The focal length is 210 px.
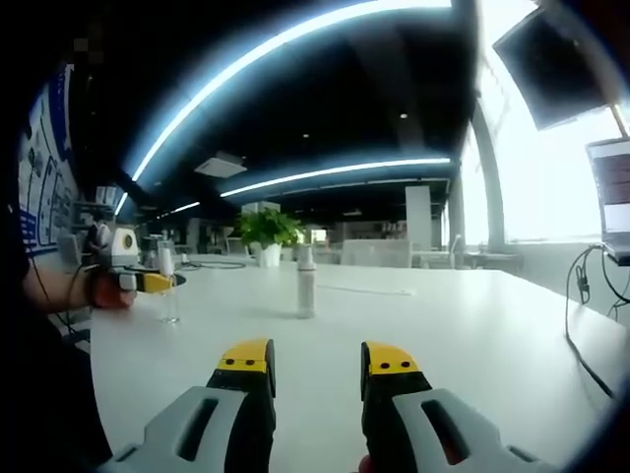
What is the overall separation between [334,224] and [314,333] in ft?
15.86

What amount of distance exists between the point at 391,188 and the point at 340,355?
17.746 ft

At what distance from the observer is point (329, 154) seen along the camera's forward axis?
3688 mm

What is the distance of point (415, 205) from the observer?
5.13 meters

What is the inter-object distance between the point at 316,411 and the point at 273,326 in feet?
0.62

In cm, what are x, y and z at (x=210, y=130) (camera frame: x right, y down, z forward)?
(-187.8, -186.0, 270.1)

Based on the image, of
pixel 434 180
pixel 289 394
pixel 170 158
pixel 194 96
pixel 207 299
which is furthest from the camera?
pixel 434 180

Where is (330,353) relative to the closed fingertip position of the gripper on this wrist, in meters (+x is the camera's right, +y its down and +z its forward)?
(-0.005, 0.068, 0.085)

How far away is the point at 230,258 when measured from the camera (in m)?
1.47

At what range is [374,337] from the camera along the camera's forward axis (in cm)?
25.6

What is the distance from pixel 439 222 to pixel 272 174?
452.6 cm

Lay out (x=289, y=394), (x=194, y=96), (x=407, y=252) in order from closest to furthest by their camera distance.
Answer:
(x=289, y=394) → (x=407, y=252) → (x=194, y=96)

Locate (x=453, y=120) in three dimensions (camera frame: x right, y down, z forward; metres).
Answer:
(2.034, -1.937, 2.410)

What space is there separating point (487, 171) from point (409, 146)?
171.6cm

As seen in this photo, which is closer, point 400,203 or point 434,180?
point 434,180

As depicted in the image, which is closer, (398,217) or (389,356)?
(389,356)

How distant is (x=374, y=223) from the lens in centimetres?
503.1

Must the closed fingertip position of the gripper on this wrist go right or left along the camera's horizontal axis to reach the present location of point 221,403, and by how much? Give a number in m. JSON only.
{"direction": "left", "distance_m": 0.045}

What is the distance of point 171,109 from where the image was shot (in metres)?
1.90

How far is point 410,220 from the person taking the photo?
5.14m

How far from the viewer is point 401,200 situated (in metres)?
5.24

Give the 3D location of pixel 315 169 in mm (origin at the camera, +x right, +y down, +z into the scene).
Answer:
(-186, -1559, 4246)

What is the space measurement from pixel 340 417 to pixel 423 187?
593.0 cm

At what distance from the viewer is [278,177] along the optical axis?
4427mm

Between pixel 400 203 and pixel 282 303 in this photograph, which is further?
pixel 400 203

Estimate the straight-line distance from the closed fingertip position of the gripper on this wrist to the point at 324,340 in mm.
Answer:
140

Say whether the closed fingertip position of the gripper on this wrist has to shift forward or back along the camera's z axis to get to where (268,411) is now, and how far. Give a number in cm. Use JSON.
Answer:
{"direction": "back", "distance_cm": 7.0}
